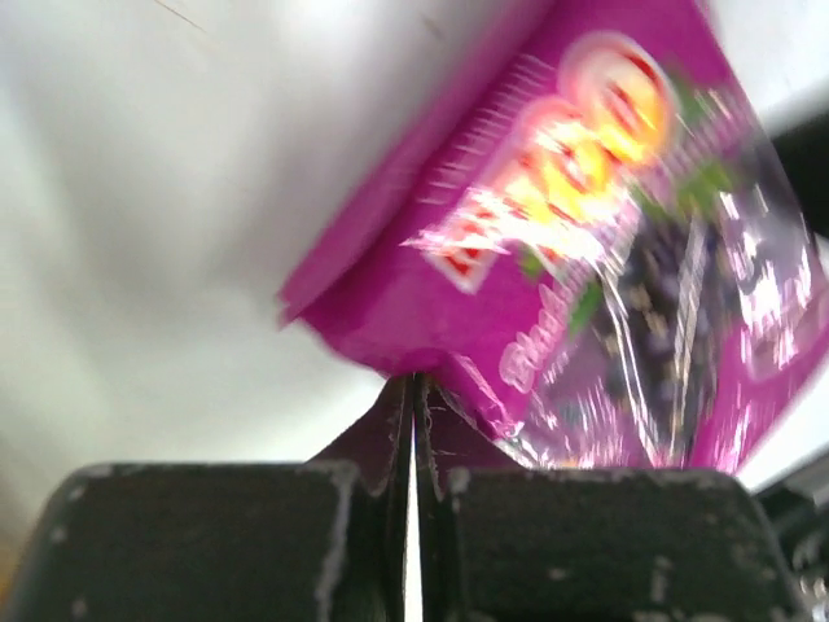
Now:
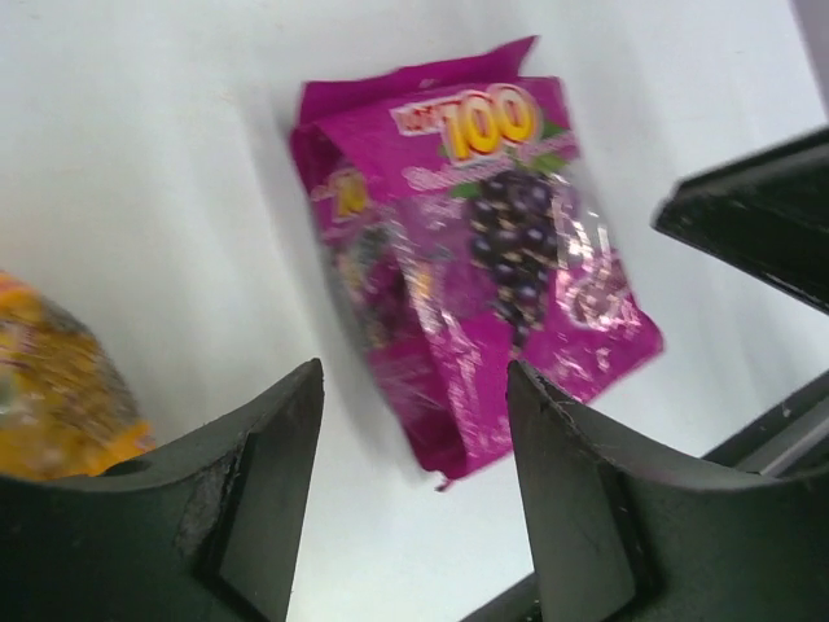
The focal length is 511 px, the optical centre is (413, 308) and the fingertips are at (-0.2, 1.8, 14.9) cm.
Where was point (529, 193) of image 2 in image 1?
[680, 258]
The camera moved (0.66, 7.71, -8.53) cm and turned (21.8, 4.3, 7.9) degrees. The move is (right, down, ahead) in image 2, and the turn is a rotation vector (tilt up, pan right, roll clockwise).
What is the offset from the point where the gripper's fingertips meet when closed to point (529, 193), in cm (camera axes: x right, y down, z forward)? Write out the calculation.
Match in image 1: (680, 258)
Lens distortion: small
Corrected for the turn = (680, 258) rotated by (-21.8, -4.3, -7.9) degrees = (642, 420)
Disparity in y = 420 - 193 = 227 px
Pixels from centre = 420 - 308 = 112 px
Depth = (focal length · move down - pixels from centre · move ahead) / disparity = (511 · 7.71 - 112 · (-8.53)) / 227 = (3939.81 - (-955.36)) / 227 = 4895.17 / 227 = 21.6 cm
Right of the camera = (x - centre x) · depth / focal length = (529 - 413) · 21.6 / 511 = 4.9 cm
Down from the camera = (y - centre y) · depth / focal length = (193 - 308) · 21.6 / 511 = -4.9 cm
From the fingertips = (right, down, depth) - fingertips = (4.9, -4.9, 21.6) - (-0.2, 1.8, 14.9) = (5.1, -6.7, 6.7) cm
Is that point where the fingertips would close? no
